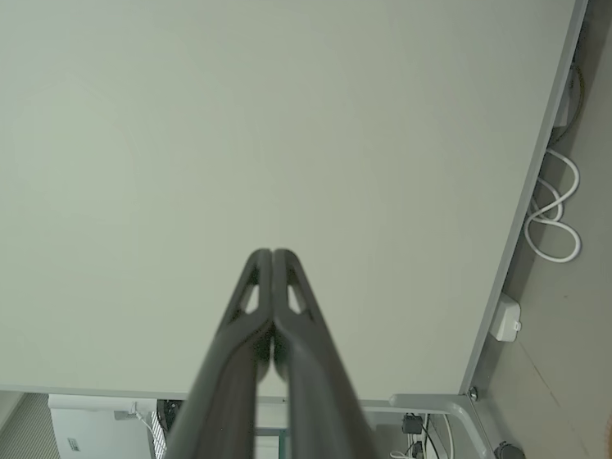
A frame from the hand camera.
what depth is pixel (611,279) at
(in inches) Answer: 25.7 inches
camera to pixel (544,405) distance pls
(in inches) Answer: 31.6 inches
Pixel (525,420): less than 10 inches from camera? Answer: no
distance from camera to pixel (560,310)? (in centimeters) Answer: 76.8 centimeters
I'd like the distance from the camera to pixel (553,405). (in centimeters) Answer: 77.3 centimeters
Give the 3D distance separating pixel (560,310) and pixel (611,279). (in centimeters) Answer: 13.6 centimeters
